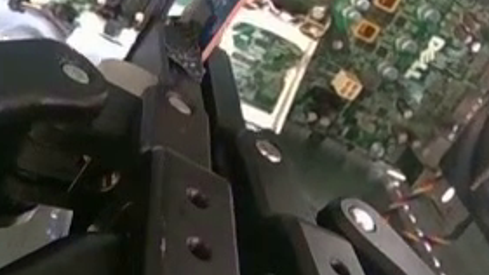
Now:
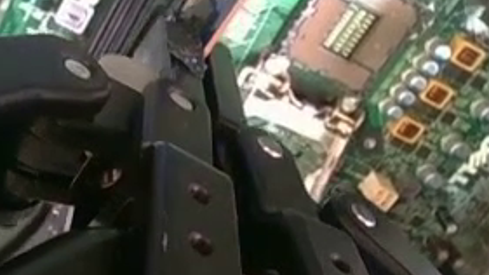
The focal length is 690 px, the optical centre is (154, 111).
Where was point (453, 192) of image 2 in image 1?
[409, 85]
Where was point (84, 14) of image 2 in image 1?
out of view
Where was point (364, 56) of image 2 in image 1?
out of view
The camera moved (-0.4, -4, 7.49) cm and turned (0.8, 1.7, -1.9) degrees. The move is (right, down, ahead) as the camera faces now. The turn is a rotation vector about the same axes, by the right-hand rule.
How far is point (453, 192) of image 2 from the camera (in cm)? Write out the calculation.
Match in image 1: (409, 85)
Lens distortion: small
Corrected for the turn = (409, 85) rotated by (-0.8, -1.7, 1.9) degrees = (386, 103)
Shift in y = 103 - 192 = -89 px
Pixels from centre = 103 - 111 = -8 px
Depth = (focal length * move down - pixels from centre * move ahead) / shift = (690 * (-4) - (-8) * 7.49) / (-89) = (-2760 - (-59.92)) / (-89) = -2700.08 / (-89) = 30.3 cm
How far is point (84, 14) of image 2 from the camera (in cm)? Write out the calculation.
Match in image 1: out of view, so can't triangulate
Depth ~ 25.0 cm
